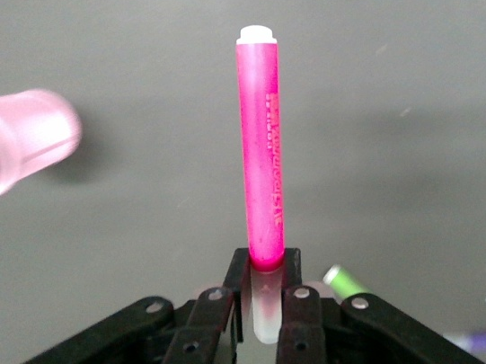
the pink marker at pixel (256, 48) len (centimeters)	10
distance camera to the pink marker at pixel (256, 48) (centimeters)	13
